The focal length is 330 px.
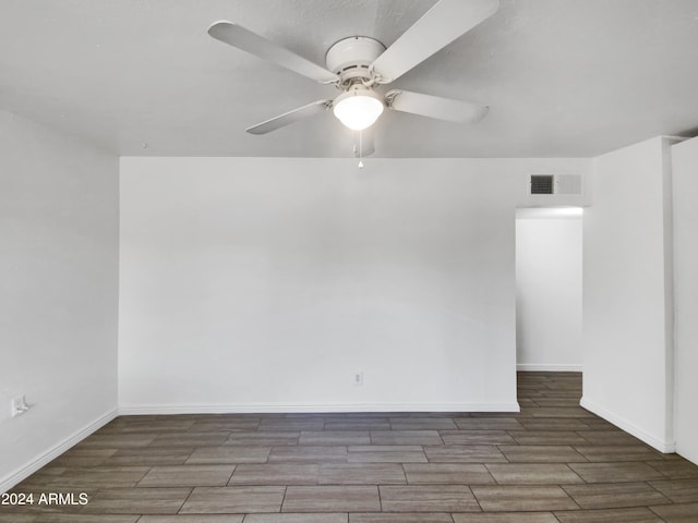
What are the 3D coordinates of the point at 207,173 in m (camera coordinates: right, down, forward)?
(-1.30, -0.81, 3.07)

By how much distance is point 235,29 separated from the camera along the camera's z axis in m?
1.01

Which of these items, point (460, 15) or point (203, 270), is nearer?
point (460, 15)

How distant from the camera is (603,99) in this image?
6.41ft

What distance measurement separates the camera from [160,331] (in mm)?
3025

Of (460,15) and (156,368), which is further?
(156,368)

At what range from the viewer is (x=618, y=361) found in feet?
9.20

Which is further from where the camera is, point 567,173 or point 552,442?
point 567,173

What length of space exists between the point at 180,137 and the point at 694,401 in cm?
417

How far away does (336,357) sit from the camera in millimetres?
3061

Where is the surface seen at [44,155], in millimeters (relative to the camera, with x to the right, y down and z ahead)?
(-2108, -735, 2309)

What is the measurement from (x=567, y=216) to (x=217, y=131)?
3.95 m

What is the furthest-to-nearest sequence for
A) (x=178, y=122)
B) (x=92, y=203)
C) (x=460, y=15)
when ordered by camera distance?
(x=92, y=203)
(x=178, y=122)
(x=460, y=15)

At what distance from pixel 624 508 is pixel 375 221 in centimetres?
251

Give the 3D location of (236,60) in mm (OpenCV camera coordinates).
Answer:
(-529, -944, 1565)

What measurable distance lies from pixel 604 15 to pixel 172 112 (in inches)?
89.7

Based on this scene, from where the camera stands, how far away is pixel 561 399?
11.1 ft

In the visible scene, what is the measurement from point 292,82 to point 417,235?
1.78 metres

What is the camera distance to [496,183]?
310 centimetres

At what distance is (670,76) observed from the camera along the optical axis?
171 centimetres

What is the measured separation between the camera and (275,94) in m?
1.86

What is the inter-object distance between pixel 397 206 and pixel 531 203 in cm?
126

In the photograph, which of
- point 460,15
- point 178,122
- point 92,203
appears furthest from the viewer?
point 92,203
